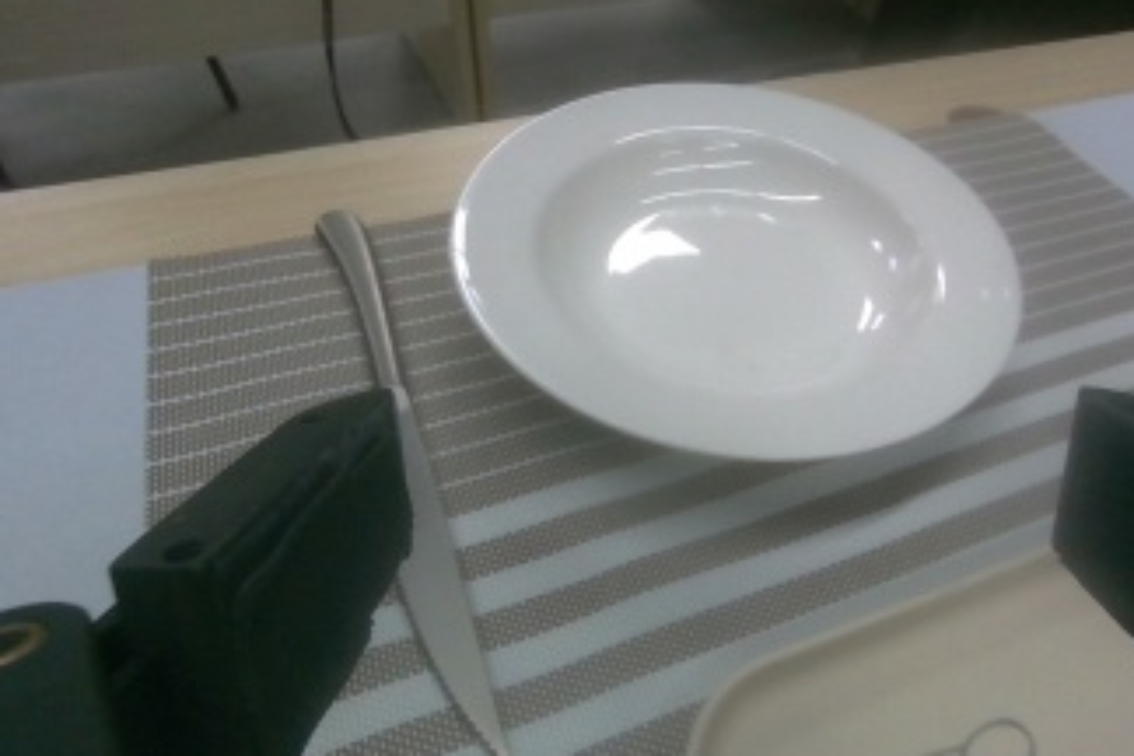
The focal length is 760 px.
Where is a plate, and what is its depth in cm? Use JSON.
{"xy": [736, 274], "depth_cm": 30.8}
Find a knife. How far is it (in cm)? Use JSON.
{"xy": [428, 579], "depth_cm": 21.5}
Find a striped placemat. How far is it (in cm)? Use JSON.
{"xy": [659, 561], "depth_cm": 22.6}
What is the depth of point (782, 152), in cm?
33.6
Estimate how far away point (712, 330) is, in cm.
28.5
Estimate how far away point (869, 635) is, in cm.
20.7
